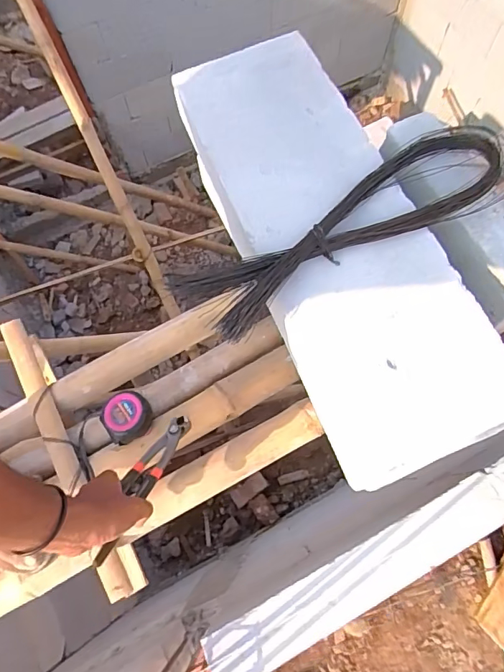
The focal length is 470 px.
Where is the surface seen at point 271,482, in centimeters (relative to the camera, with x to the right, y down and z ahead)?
(11.3, 83.8, 270.7)

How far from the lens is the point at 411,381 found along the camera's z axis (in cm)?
51.3

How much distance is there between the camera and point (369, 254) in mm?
561

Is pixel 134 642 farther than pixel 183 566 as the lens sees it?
No

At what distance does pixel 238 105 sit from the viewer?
2.142ft

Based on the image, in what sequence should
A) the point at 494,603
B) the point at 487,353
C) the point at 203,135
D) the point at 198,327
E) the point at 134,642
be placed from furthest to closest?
1. the point at 494,603
2. the point at 134,642
3. the point at 198,327
4. the point at 203,135
5. the point at 487,353

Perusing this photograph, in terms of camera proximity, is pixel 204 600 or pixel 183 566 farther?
pixel 183 566

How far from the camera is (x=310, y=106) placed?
0.637m

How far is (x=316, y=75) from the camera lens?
652mm

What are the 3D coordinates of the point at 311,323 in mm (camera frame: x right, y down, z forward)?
(69, -15, 544)

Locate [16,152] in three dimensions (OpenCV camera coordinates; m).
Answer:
(-1.008, -0.789, 1.984)

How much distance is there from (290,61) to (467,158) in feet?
0.916

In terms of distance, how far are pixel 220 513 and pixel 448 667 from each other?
133.7cm

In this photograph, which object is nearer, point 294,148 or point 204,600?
point 294,148

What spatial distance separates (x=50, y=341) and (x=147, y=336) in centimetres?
83.6

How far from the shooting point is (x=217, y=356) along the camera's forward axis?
2.564 feet

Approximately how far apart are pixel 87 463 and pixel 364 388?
0.445 m

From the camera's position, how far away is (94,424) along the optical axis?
2.421 ft

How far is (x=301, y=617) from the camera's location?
67.4 centimetres

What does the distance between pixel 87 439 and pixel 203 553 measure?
223.3cm

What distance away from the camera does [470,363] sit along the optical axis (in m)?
0.506

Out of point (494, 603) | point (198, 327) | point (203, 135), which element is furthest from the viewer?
point (494, 603)

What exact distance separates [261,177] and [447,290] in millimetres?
271
